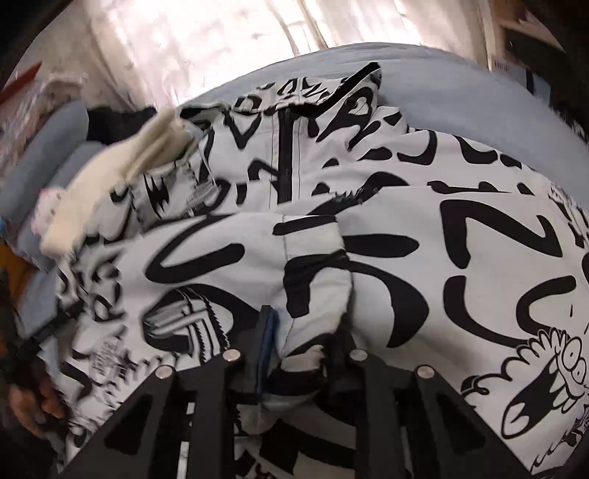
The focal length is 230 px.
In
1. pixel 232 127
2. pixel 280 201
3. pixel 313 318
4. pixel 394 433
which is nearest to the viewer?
pixel 394 433

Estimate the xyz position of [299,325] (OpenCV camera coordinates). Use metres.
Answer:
(0.003, 0.033, 0.099)

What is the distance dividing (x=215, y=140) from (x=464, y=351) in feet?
0.97

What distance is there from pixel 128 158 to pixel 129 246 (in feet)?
0.51

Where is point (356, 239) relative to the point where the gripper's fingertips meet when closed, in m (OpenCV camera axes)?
(0.037, -0.045, 0.003)

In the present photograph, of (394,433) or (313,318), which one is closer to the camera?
(394,433)

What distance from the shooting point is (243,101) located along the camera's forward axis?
29.2cm

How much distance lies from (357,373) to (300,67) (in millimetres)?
756

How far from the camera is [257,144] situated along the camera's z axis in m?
0.22

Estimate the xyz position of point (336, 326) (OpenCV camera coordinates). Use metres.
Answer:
(0.019, 0.032, 0.093)

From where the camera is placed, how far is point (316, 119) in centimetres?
22.7

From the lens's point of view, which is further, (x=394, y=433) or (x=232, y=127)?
(x=232, y=127)

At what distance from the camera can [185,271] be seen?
14.1cm

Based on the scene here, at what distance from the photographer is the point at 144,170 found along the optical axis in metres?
0.24

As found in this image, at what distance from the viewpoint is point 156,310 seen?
144 millimetres

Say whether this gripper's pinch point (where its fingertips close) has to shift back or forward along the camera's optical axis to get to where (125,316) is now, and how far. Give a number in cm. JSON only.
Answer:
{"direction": "forward", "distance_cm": 2.5}

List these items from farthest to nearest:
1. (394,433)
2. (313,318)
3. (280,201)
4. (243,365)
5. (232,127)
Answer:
(232,127)
(280,201)
(313,318)
(243,365)
(394,433)

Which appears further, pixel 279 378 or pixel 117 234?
pixel 117 234

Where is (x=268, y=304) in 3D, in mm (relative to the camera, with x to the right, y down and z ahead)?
(-13, 27, 115)

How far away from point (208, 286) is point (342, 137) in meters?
0.19

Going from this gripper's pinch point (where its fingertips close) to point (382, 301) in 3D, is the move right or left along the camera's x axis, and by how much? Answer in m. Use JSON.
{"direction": "right", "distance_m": 0.042}

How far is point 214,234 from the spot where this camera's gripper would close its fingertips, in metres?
0.07

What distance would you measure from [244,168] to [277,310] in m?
0.16

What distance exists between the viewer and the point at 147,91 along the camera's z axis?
31.72 inches

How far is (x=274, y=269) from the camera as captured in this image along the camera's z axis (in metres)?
0.12

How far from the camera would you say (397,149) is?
0.18 meters

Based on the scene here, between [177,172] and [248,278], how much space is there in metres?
0.20
